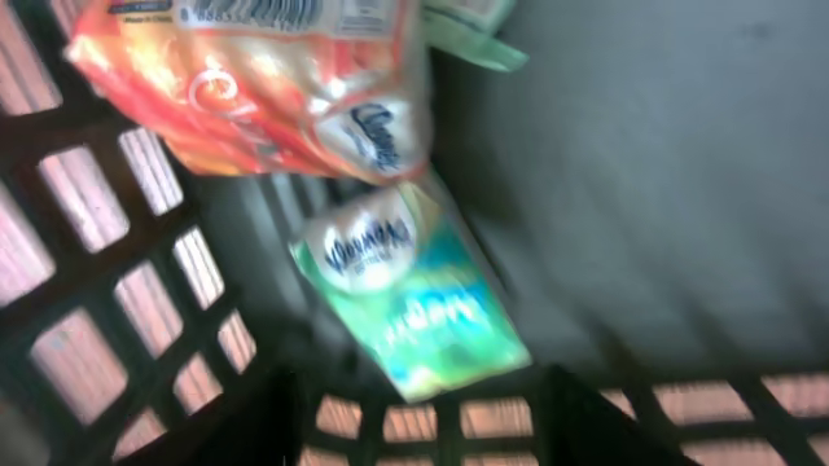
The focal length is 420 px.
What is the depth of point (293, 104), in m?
0.092
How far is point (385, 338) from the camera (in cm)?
14.1
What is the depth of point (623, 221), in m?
0.144
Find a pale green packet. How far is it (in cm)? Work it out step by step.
Position in the image: (386, 254)
Endpoints: (349, 329), (481, 259)
Apparent size = sqrt((481 - 349)**2 + (329 - 259)**2) = 149 px
True size ~ 5.0 cm
Distance = focal length * true size / apparent size = 420 * 5.0 / 149 = 14.1 cm
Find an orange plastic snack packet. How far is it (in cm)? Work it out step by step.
Position in the image: (275, 84)
Endpoints: (102, 91), (428, 91)
Apparent size = 428 - 102 = 326 px
True size ~ 7.5 cm
Distance = focal length * true size / apparent size = 420 * 7.5 / 326 = 9.7 cm
